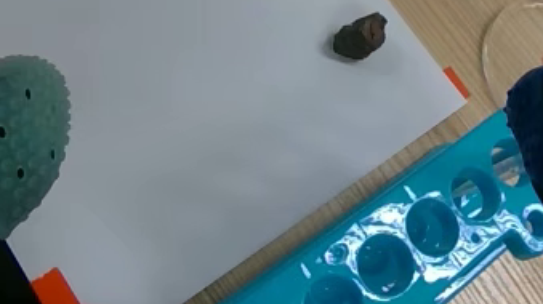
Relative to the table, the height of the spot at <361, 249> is 0.058 metres.
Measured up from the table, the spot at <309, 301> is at 0.047 metres.
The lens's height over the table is 0.272 metres.
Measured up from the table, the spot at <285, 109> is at 0.000 metres.
